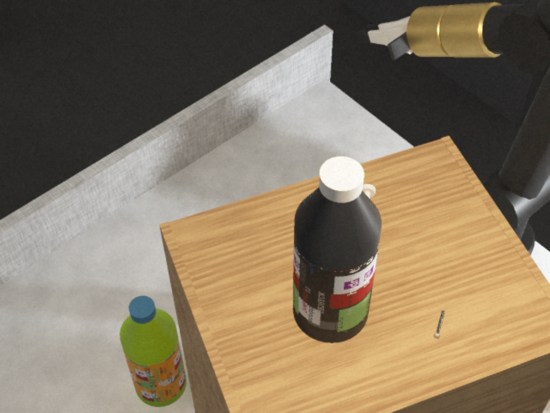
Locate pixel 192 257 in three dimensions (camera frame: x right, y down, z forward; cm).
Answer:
(-7.3, 4.5, 76.6)

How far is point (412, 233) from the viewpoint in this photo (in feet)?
2.558

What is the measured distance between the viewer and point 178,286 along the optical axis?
78.7cm

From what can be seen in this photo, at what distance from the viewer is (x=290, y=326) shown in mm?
723

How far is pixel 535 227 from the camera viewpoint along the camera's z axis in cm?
245.2

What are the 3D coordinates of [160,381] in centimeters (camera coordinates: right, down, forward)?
(-14.2, 21.7, 108.2)

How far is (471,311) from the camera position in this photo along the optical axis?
0.730 meters

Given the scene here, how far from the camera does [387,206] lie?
79.9 cm

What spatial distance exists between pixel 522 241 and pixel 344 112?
37.8 centimetres

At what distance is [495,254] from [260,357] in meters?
0.228

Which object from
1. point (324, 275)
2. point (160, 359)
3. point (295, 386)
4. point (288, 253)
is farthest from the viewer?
point (160, 359)

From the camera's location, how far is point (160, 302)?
4.048 feet

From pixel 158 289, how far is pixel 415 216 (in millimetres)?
553

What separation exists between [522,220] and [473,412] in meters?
0.459

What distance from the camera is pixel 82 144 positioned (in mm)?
2657

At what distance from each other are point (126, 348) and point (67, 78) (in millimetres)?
1953

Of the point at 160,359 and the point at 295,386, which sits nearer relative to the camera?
the point at 295,386

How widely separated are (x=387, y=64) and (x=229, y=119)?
1569 mm

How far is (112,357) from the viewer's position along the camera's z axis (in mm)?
1181

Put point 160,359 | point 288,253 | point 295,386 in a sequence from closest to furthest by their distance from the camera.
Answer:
point 295,386, point 288,253, point 160,359

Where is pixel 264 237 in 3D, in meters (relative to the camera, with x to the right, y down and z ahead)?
(-0.010, 0.027, 0.779)

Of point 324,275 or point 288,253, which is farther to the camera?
point 288,253
